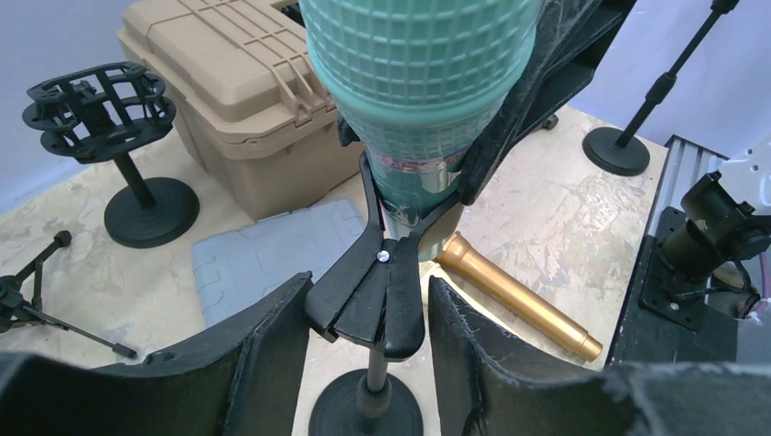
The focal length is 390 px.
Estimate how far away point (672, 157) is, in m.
0.672
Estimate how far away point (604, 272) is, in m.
0.516
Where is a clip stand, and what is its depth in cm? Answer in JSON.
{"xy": [362, 300], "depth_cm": 12.6}
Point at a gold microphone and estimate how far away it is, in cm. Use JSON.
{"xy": [461, 259], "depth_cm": 46.5}
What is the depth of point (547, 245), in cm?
53.5
